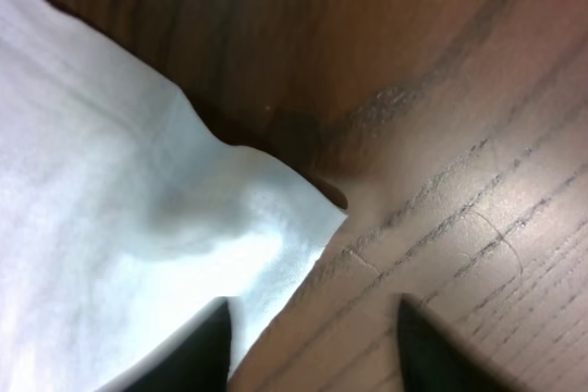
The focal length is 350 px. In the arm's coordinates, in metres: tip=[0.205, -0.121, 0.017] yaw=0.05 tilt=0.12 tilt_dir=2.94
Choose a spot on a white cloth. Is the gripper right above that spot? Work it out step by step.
White cloth: pixel (136, 219)
Spot straight below the gripper: (321, 261)
Offset right in the image ≈ -0.062 m
Offset up in the image ≈ 0.015 m
Image right, in the arm's axes = (cos(yaw), sin(yaw)) = (cos(0.05), sin(0.05)) = (0.999, 0.050)
Image up, in the arm's axes = (-sin(yaw), cos(yaw)) = (-0.050, 0.999)
Move = offset right * image right + offset up * image up = -0.062 * (0.999, 0.050) + 0.015 * (-0.050, 0.999) = (-0.063, 0.012) m
New position = tip + move = (0.205, -0.121) + (-0.063, 0.012) = (0.142, -0.109) m
Distance to move = sqrt((-0.063)^2 + 0.012^2) = 0.064 m
Lined up (within 0.02 m)? 0.064 >= 0.02, so no
